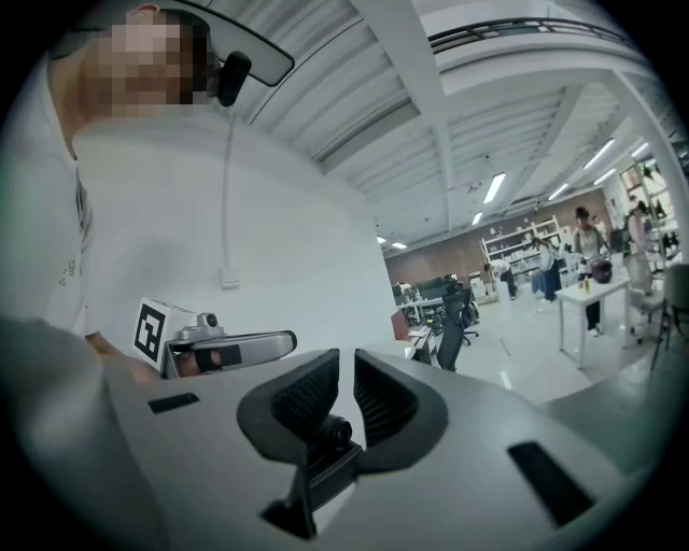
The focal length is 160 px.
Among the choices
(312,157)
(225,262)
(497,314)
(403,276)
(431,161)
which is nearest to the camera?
(225,262)

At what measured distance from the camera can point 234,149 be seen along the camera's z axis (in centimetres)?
76.9

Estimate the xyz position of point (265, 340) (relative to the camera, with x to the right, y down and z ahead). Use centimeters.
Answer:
(-8.4, 7.0, 14.7)

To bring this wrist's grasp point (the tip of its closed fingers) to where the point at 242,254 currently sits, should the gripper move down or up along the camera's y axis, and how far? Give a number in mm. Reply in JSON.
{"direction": "up", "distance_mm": 137}

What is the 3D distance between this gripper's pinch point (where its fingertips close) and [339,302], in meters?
1.164

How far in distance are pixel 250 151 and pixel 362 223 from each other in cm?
145.0

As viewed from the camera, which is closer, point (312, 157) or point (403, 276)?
point (312, 157)

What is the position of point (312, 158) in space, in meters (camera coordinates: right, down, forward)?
(-0.374, -1.182, 1.491)

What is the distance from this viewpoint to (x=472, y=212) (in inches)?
151.32

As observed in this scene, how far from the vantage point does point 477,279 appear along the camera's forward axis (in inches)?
176.71

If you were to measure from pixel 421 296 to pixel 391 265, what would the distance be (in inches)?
76.27

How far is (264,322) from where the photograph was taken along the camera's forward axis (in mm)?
736

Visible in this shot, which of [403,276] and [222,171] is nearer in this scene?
[222,171]

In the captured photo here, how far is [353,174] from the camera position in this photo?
1.941 meters

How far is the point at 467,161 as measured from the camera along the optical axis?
6.191 ft

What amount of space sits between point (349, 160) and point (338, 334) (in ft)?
5.147

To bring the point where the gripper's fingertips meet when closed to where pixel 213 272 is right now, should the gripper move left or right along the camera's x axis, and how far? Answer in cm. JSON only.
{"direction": "left", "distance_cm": 58.5}

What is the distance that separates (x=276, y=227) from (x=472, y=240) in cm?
537.1

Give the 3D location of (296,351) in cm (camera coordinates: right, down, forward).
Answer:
(-28.8, 44.7, 83.1)

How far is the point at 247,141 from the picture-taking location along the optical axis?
857mm

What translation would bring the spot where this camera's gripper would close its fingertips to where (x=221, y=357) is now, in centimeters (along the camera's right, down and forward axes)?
(-12.3, 3.6, 2.4)

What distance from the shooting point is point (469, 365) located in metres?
1.745

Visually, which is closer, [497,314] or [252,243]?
[252,243]

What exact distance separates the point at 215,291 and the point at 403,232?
4.963 meters

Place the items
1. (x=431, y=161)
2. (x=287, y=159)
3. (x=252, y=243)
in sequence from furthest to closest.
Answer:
(x=431, y=161) > (x=287, y=159) > (x=252, y=243)

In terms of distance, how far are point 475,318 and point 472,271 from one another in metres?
1.904

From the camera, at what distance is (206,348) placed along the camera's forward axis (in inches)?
5.01
